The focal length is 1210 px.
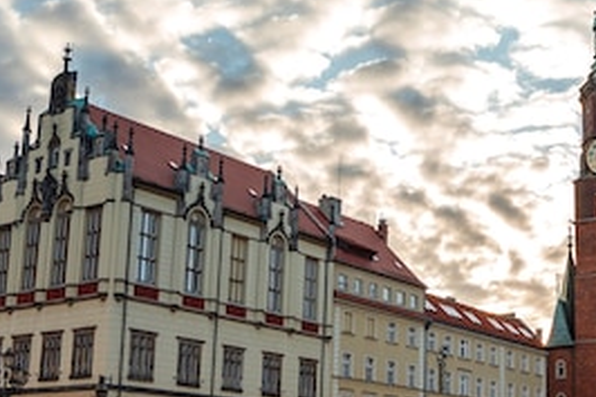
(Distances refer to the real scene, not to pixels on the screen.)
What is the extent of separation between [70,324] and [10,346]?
4807mm

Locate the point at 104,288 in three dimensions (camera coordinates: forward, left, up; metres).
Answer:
(56.47, 8.85, -4.08)

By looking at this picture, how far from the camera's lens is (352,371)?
73.1 meters

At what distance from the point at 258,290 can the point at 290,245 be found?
3776 millimetres

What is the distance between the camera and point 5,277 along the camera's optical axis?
62917 mm

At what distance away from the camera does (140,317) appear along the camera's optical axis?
5744cm

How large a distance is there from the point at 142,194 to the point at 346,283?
63.2ft

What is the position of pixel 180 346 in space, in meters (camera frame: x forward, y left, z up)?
(59.38, 5.63, -7.09)

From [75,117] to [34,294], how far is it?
351 inches

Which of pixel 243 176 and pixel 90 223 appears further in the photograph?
pixel 243 176

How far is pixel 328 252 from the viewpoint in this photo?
230ft

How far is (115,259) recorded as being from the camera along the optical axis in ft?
186

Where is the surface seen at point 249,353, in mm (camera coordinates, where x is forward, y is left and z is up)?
(63432, 2455, -7938)

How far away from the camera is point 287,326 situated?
66.0 metres

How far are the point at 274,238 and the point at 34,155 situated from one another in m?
13.4

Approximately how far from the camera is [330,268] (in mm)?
70109

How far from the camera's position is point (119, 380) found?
56.0 metres

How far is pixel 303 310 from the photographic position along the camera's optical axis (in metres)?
67.8

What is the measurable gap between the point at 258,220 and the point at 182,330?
27.2 feet

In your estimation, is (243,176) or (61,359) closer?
(61,359)

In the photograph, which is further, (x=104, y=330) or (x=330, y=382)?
(x=330, y=382)
